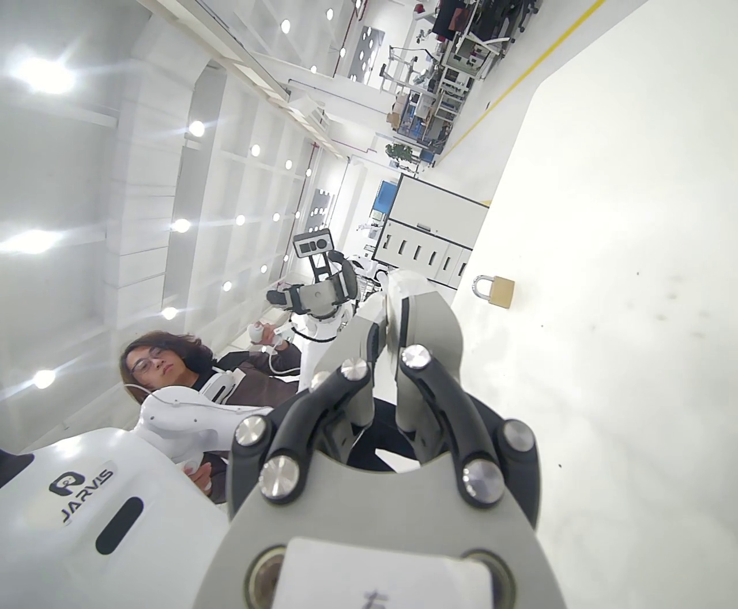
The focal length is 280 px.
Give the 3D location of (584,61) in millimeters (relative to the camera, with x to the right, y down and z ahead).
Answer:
(319, -352, 397)

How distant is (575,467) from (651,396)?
92 millimetres

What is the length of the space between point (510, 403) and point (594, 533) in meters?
0.157

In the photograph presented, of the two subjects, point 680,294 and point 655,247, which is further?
point 655,247

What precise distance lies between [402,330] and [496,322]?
387 millimetres

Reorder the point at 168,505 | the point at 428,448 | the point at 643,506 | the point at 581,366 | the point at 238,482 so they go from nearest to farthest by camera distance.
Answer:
the point at 238,482 < the point at 428,448 < the point at 643,506 < the point at 581,366 < the point at 168,505

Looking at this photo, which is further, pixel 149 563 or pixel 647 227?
pixel 149 563

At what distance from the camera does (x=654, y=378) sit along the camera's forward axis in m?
0.188

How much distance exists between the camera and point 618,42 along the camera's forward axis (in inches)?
12.80

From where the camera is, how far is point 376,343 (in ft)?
0.345

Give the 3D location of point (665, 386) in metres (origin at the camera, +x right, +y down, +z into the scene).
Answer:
(0.198, 0.065, 0.180)

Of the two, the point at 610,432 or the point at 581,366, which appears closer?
the point at 610,432

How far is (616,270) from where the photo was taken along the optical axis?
0.247m

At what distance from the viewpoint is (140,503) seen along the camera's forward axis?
12.51 inches

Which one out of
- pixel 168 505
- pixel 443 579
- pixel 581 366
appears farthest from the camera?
pixel 168 505

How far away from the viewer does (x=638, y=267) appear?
0.226 m

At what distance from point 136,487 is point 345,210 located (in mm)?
6157

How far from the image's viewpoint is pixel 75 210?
232.3 cm

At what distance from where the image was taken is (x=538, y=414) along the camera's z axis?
0.958 feet

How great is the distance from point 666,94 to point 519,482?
374mm

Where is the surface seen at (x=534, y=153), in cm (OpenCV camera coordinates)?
(28.4, -24.8, 48.8)

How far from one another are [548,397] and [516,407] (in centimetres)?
5.6

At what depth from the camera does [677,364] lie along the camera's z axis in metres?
0.175
